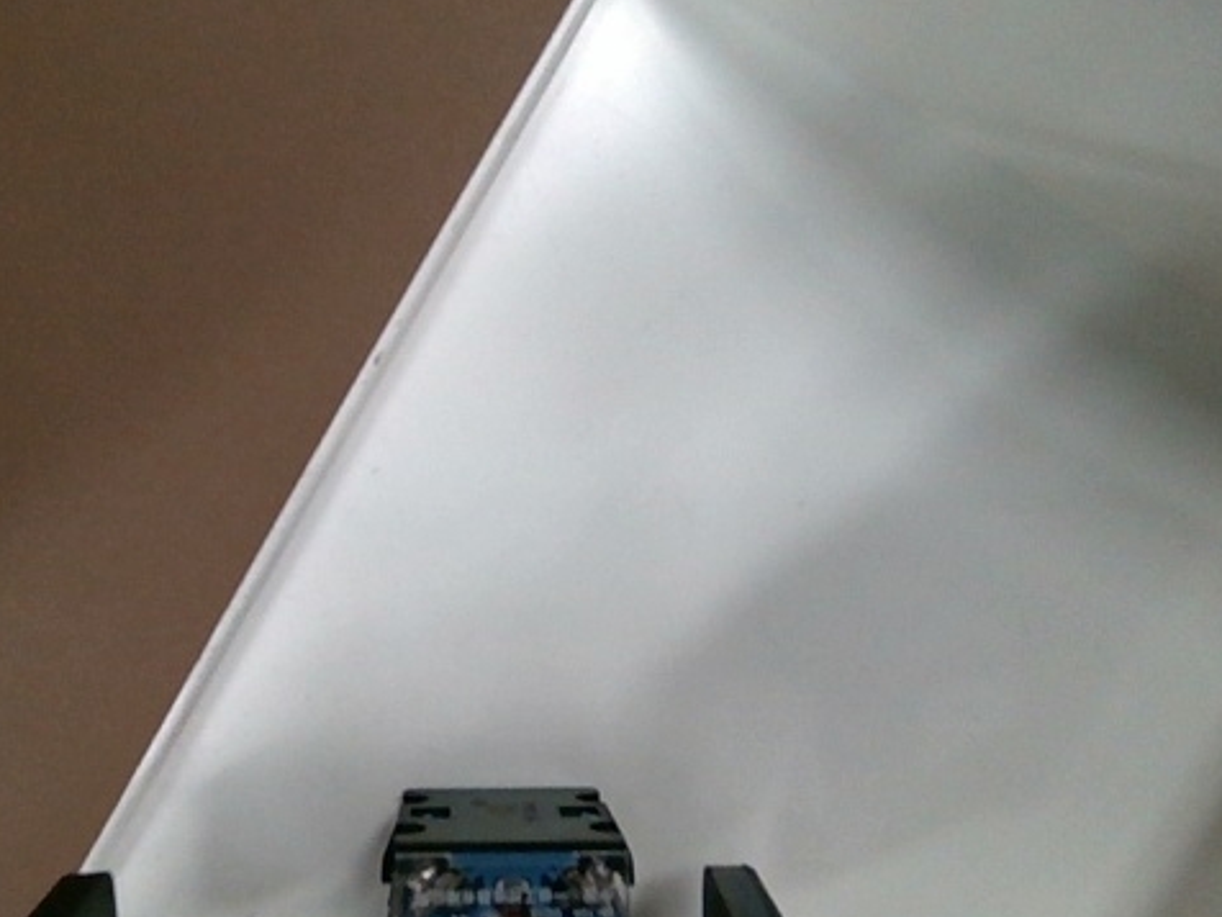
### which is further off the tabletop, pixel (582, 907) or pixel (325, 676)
pixel (582, 907)

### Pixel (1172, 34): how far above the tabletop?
~0.052 meters

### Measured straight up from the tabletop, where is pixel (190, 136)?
~0.000 meters

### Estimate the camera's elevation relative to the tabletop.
~0.174 meters

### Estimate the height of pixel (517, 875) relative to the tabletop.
~0.036 meters

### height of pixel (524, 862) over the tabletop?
~0.035 meters

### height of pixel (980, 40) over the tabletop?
~0.034 meters

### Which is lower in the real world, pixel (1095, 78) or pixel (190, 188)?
pixel (190, 188)

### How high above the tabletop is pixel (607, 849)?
~0.032 meters

